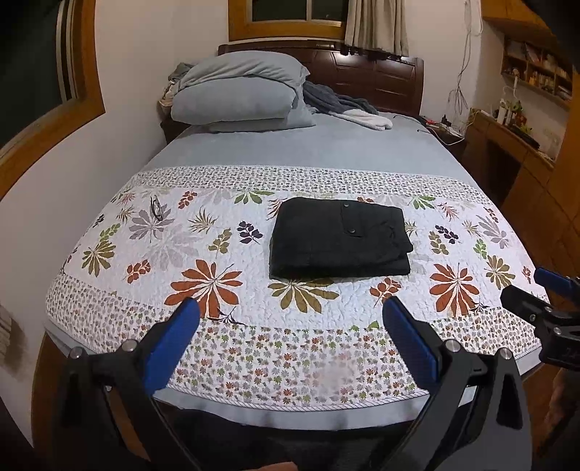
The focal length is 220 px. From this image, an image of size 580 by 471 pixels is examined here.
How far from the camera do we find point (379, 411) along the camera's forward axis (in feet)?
0.98

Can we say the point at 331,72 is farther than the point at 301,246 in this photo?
Yes

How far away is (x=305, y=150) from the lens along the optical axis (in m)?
1.03

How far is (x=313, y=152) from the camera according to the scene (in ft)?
3.35

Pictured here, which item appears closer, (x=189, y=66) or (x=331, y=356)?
(x=331, y=356)

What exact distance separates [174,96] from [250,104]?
0.52 m

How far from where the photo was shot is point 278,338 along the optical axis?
0.43 metres

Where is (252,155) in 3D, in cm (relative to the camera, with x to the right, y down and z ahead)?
(-18.7, -39.7, 101.0)

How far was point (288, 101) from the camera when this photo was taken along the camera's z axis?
3.412 feet

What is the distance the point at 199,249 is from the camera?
0.59m

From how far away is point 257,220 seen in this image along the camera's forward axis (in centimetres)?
68.0

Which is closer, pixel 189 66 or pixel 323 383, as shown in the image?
pixel 323 383

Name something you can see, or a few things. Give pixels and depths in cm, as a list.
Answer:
- floral quilt (189, 260): 56.2 cm
- grey blanket (337, 104): 132.4 cm
- headboard (376, 80): 145.4 cm

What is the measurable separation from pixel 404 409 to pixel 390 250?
38.2 centimetres

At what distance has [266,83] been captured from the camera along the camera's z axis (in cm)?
100.9

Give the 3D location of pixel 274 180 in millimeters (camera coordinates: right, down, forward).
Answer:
(-67, -224, 847)

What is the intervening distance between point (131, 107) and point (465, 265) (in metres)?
2.08

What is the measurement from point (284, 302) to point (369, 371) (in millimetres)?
241
